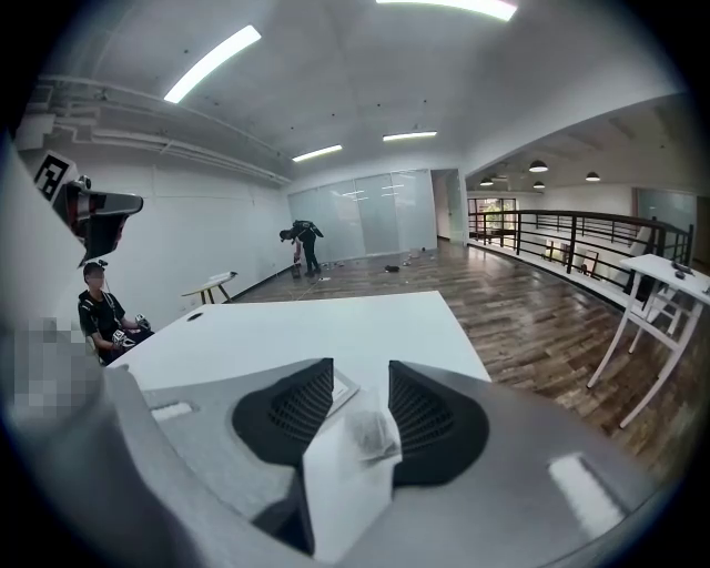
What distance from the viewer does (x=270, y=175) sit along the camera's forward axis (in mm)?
3229

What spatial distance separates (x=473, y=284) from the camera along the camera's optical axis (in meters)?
1.923

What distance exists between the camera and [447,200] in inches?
176.65

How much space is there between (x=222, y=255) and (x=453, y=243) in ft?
18.992

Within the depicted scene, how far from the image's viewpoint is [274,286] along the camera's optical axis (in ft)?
10.427

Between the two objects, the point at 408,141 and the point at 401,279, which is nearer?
the point at 401,279

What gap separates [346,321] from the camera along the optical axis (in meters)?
0.311

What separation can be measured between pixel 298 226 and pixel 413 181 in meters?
3.010

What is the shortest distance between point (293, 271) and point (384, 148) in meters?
3.794

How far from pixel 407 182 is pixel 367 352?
460.4 centimetres

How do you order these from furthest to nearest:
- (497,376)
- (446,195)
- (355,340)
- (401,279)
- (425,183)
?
(446,195), (425,183), (401,279), (497,376), (355,340)

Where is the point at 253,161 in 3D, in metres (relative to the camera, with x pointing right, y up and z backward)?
(-2.411, 2.671, -2.881)

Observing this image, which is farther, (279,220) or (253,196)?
(279,220)

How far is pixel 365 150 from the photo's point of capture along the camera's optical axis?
144.25 inches

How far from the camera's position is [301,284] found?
305.1 centimetres

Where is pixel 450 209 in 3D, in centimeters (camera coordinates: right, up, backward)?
(258.1, 212.1, -436.7)

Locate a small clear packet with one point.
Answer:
(372, 435)

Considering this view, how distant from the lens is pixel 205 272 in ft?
7.082
